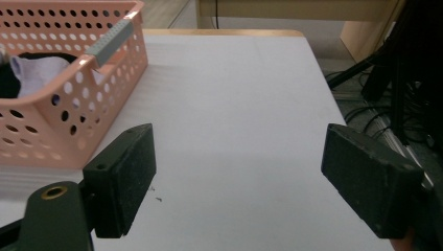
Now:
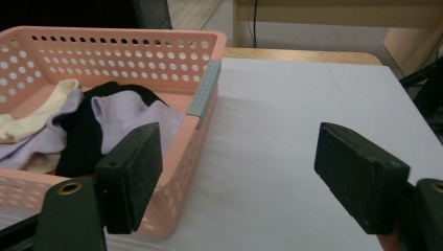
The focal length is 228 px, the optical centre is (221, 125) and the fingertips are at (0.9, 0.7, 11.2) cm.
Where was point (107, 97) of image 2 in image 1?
[29, 60]
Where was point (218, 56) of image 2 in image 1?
[131, 17]
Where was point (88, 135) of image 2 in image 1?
[6, 90]
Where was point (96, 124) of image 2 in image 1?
[15, 81]
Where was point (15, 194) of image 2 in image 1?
out of view
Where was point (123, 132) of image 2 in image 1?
[43, 87]
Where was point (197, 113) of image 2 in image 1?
[93, 53]
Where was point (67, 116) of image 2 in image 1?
out of view
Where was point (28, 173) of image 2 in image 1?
out of view
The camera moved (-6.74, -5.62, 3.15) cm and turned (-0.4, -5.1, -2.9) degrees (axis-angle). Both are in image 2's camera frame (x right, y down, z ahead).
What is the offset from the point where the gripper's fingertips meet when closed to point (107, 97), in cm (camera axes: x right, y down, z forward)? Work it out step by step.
Match in image 1: (29, 60)
Lens distortion: small
With the camera's turn undone = (29, 60) rotated by (0.4, 5.1, 2.9) degrees = (64, 54)
Disparity in x = 64 - 107 = -43 px
Pixels from centre = 64 - 221 = -157 px
Depth = (focal length * move right - pixels from centre * move ahead) / disparity = (228 * (-6.74) - (-157) * 3.15) / (-43) = (-1536.72 - (-494.55)) / (-43) = -1042.17 / (-43) = 24.2 cm
Right of the camera = (x - centre x) * depth / focal length = (107 - 221) * 24.2 / 228 = -12.1 cm
Down from the camera = (y - centre y) * depth / focal length = (97 - 125) * 24.2 / 228 = -3.0 cm
From the fingertips = (right, down, depth) - fingertips = (-12.1, -3.0, 24.2) - (0.9, 0.7, 11.2) = (-13.0, -3.7, 13.0) cm
Between the fingers? no
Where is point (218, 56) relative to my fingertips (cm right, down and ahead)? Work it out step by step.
Match in image 1: (131, 17)
Lens distortion: small
With the camera's turn undone = (131, 17) rotated by (0.4, 5.1, 2.9) degrees = (159, 14)
Disparity in x = 159 - 218 = -59 px
Pixels from centre = 159 - 221 = -62 px
Depth = (focal length * move right - pixels from centre * move ahead) / disparity = (228 * (-6.74) - (-62) * 3.15) / (-59) = (-1536.72 - (-195.3)) / (-59) = -1341.42 / (-59) = 22.7 cm
Right of the camera = (x - centre x) * depth / focal length = (218 - 221) * 22.7 / 228 = -0.3 cm
Down from the camera = (y - centre y) * depth / focal length = (56 - 125) * 22.7 / 228 = -6.9 cm
From the fingertips = (right, down, depth) - fingertips = (-0.3, -6.9, 22.7) - (0.9, 0.7, 11.2) = (-1.2, -7.6, 11.5) cm
Between the fingers? no
